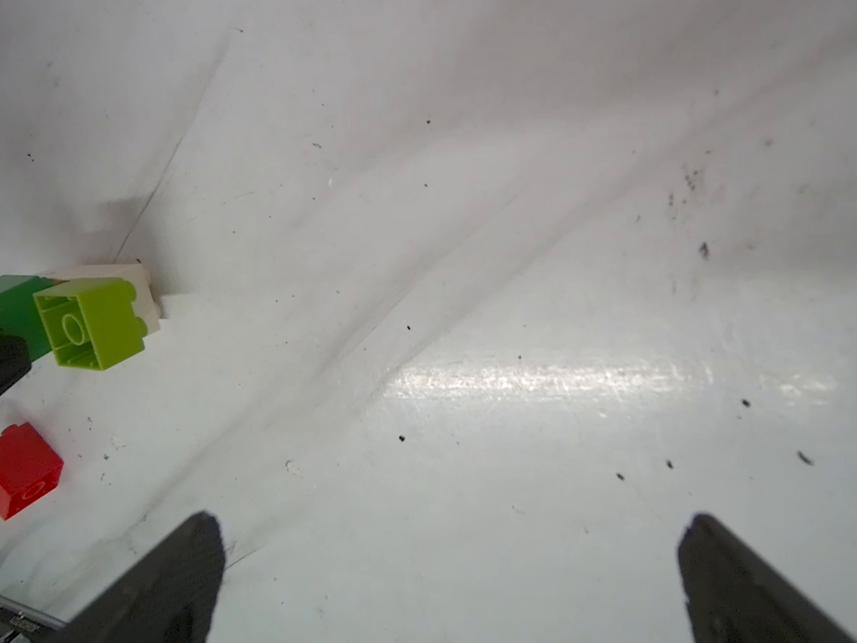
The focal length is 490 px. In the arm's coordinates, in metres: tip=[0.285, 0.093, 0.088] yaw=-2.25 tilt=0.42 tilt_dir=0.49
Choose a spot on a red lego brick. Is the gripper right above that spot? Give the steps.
Red lego brick: at (17, 467)
Where the gripper would land: (543, 360)
Offset right in the picture ≈ -0.332 m
Offset up in the picture ≈ -0.132 m
Picture right, in the arm's axes = (cos(yaw), sin(yaw)) = (cos(-2.25), sin(-2.25)) = (-0.628, -0.778)
Picture up, in the arm's axes = (-sin(yaw), cos(yaw)) = (0.778, -0.628)
Move = offset right × picture right + offset up × picture up = -0.332 × (-0.628, -0.778) + (-0.132) × (0.778, -0.628) = (0.106, 0.341) m
New position = tip + move = (0.285, 0.093) + (0.106, 0.341) = (0.391, 0.434) m
Distance to move = √(0.106² + 0.341²) = 0.357 m
Lined up (within 0.02 m)? 0.357 ≥ 0.02, so no
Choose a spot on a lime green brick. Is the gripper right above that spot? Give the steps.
Lime green brick: at (94, 328)
Where the gripper would land: (543, 360)
Offset right in the picture ≈ -0.178 m
Offset up in the picture ≈ -0.005 m, ignoring height (the point only appears above the landing spot because of the viewpoint)
Picture right, in the arm's axes = (cos(yaw), sin(yaw)) = (cos(-2.25), sin(-2.25)) = (-0.628, -0.778)
Picture up, in the arm's axes = (-sin(yaw), cos(yaw)) = (0.778, -0.628)
Move = offset right × picture right + offset up × picture up = -0.178 × (-0.628, -0.778) + (-0.005) × (0.778, -0.628) = (0.108, 0.142) m
New position = tip + move = (0.285, 0.093) + (0.108, 0.142) = (0.393, 0.235) m
Distance to move = √(0.108² + 0.142²) = 0.178 m
Lined up (within 0.02 m)? 0.178 ≥ 0.02, so no
